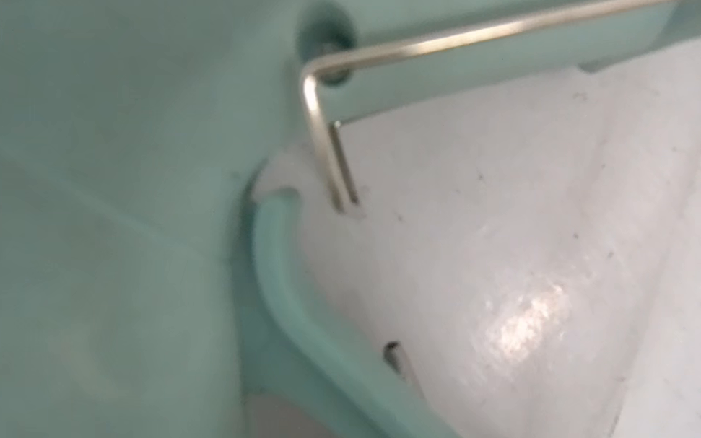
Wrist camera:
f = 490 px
Is the spot at pixel (591, 190) nearer than 0.04 meters to the camera or not?

no

How far is the spot at pixel (686, 368) away from the spot at pixel (591, 190) (metres)?

0.044

Quick one: depth of the spot at pixel (417, 180) (metres)?

0.081

Camera-to-spot at pixel (686, 368) range (metres)?

0.088

How far into the scene is the spot at pixel (457, 314), counting from the camera (metres)?

0.086

